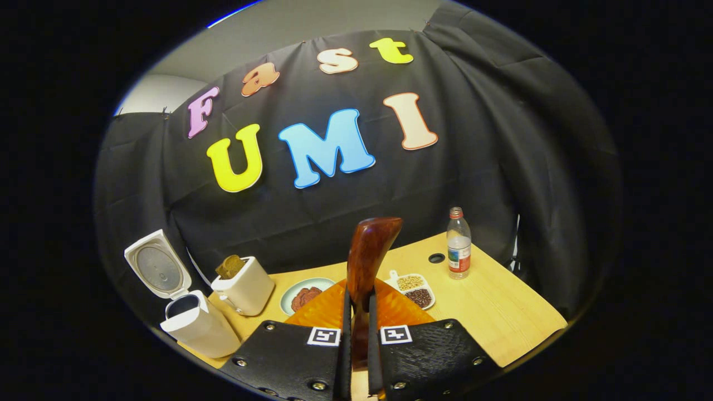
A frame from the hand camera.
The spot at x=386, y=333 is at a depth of 6.2 cm.
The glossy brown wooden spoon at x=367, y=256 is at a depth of 9.3 cm.
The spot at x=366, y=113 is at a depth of 65.6 cm.
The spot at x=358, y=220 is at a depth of 74.2 cm.
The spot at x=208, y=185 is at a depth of 67.1 cm.
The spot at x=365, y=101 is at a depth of 64.5 cm.
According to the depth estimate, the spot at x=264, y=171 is 69.6 cm from the camera.
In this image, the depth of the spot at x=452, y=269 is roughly 38.6 cm.
